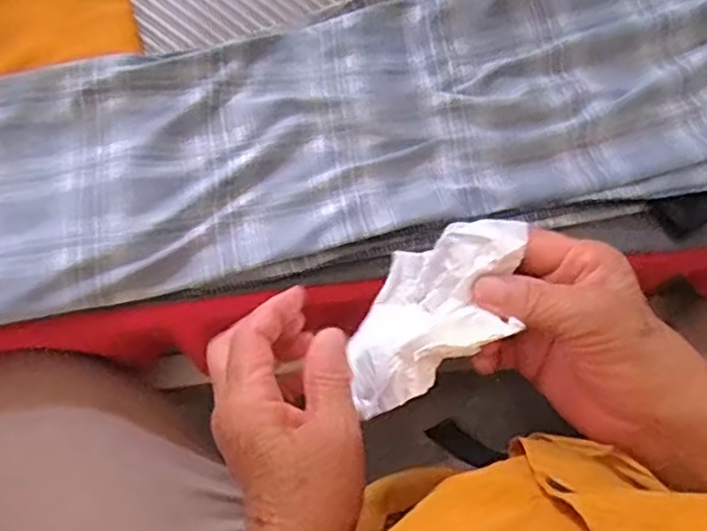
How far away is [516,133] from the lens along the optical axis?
0.492m

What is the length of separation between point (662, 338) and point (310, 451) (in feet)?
0.554

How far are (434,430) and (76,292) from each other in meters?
0.288

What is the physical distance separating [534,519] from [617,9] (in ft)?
1.383

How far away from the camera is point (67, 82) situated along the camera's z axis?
464 millimetres

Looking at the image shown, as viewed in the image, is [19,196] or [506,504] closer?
[506,504]

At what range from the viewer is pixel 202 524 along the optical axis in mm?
448

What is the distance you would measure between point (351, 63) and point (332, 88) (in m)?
0.025

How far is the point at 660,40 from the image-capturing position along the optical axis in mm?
514

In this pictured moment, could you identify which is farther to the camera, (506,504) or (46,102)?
(46,102)

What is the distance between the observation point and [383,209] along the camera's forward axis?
0.472 m

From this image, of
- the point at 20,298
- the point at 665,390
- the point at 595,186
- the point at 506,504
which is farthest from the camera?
the point at 595,186

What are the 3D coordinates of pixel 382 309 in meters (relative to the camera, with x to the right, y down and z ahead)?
(0.018, 0.027, 0.414)

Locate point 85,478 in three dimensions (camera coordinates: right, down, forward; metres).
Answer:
(-0.177, 0.141, 0.455)

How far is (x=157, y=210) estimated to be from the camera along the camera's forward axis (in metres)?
0.453

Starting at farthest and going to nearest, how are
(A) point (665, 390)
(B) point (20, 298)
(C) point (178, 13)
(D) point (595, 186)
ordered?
(C) point (178, 13) → (D) point (595, 186) → (B) point (20, 298) → (A) point (665, 390)

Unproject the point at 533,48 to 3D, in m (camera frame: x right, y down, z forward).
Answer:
(0.139, -0.167, 0.517)

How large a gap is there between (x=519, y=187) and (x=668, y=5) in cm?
19.5

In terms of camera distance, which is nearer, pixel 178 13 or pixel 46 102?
pixel 46 102

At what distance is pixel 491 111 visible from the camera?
0.494 metres

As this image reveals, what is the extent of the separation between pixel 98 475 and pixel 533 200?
0.350 m

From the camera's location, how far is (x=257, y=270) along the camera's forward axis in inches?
17.96

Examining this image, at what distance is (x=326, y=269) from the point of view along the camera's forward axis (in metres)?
0.467
